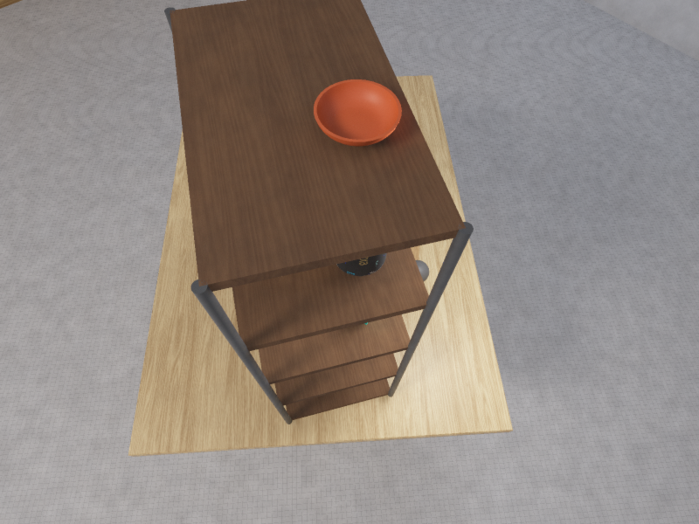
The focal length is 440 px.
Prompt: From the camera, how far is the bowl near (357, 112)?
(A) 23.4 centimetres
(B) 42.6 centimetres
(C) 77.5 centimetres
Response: (B) 42.6 centimetres

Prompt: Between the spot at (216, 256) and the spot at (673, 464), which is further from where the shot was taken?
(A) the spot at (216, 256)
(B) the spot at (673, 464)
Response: (B) the spot at (673, 464)

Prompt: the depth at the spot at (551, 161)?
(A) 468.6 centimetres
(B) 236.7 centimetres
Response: (B) 236.7 centimetres

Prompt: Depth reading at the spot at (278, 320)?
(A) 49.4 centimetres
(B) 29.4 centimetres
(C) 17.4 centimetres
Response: (A) 49.4 centimetres

